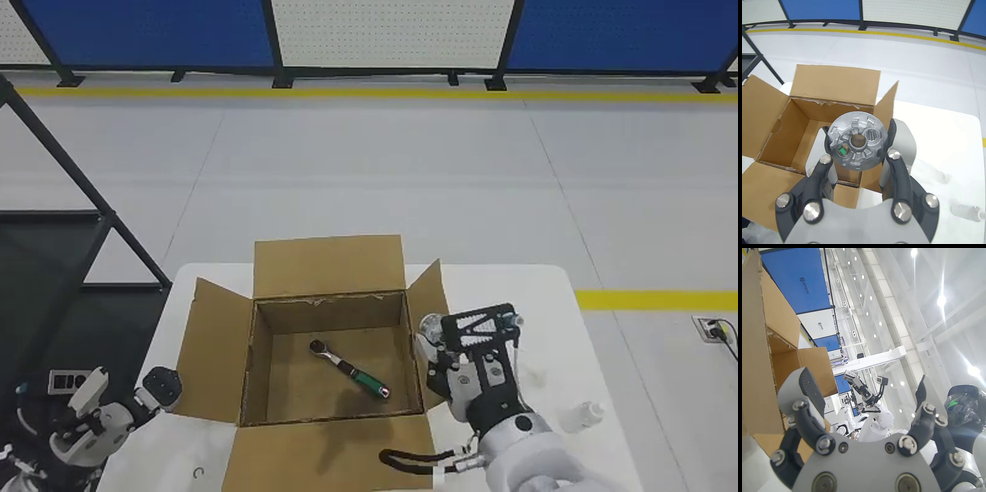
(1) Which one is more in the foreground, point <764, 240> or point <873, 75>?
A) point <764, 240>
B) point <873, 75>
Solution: B
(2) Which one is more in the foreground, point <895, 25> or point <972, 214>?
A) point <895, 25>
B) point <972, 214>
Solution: B
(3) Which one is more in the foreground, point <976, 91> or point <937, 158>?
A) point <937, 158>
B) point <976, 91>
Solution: A
